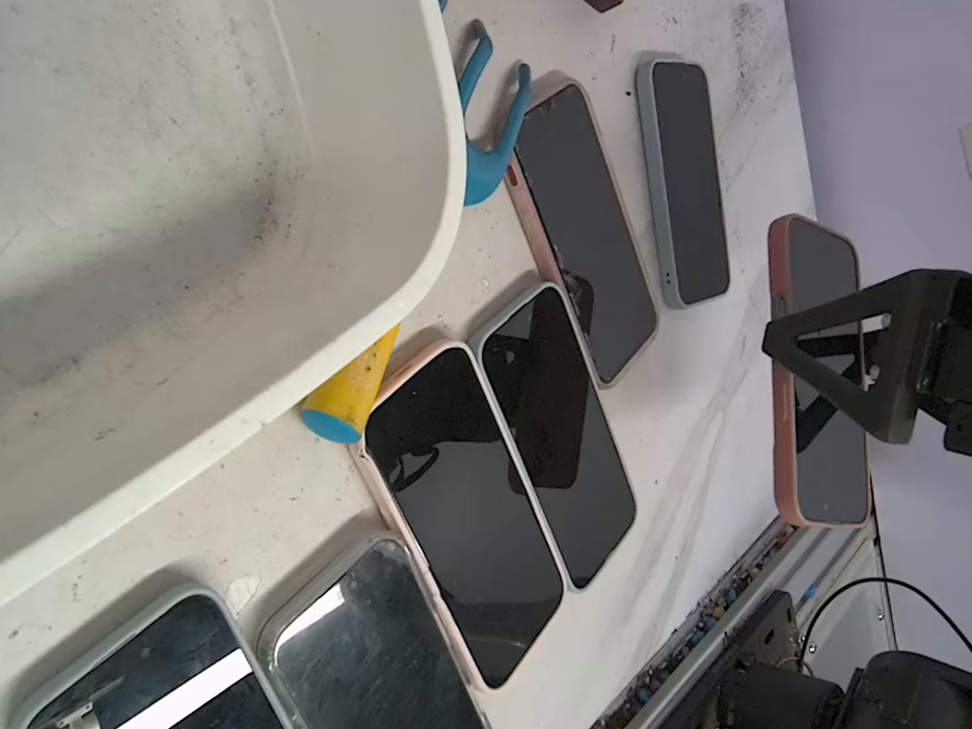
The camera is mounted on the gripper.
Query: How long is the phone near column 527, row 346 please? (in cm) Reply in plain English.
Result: Lengthwise, the phone near column 527, row 346 comes in at around 14.8 centimeters.
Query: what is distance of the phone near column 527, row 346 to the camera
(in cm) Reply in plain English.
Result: The camera is separated from the phone near column 527, row 346 by 36.2 centimeters.
